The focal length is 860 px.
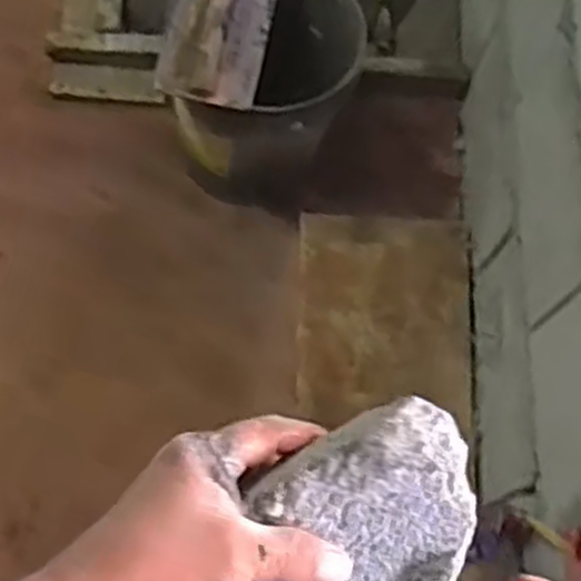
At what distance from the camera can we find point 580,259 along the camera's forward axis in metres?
1.20

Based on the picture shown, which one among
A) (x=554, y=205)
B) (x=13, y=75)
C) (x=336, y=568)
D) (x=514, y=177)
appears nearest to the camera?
(x=336, y=568)

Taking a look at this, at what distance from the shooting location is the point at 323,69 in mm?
1460

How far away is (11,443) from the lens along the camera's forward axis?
1.34 meters

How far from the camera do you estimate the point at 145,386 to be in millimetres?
1416

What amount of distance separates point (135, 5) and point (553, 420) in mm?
1111

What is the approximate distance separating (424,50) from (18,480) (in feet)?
3.64

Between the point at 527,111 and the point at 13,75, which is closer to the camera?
the point at 527,111

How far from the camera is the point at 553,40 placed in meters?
1.34

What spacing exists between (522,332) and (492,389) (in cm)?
13.6

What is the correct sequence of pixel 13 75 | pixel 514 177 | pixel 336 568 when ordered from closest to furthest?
pixel 336 568 → pixel 514 177 → pixel 13 75

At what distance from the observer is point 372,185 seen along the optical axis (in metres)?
1.60

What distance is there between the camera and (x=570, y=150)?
1.25m

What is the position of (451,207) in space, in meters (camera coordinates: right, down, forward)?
(0.287, -0.148, 1.620)

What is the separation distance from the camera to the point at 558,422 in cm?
120.4

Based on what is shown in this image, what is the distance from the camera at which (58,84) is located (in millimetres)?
1613

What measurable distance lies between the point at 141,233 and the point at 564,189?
2.184 feet

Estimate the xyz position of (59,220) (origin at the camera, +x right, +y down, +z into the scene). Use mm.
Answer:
(-391, -118, 1430)

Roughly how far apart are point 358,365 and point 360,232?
26.1 cm

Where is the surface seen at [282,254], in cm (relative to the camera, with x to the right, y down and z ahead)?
(-1.7, -6.2, 151.7)

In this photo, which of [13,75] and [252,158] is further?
[13,75]

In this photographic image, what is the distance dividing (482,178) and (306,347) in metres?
0.44
